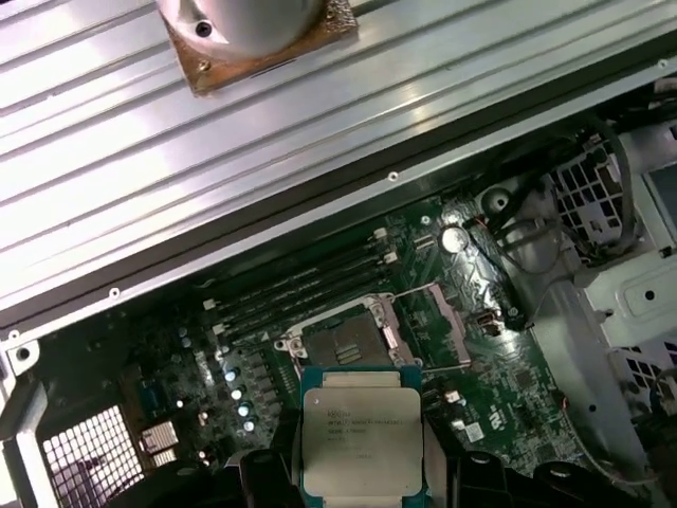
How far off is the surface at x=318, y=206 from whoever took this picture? approx. 19.1 centimeters
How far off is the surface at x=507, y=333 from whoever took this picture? approx. 33.3 centimeters
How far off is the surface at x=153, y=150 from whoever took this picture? approx. 36.6 centimeters
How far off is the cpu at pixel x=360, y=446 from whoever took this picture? approx. 14.4 centimeters
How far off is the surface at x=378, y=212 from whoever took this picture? approx. 32.7 centimeters
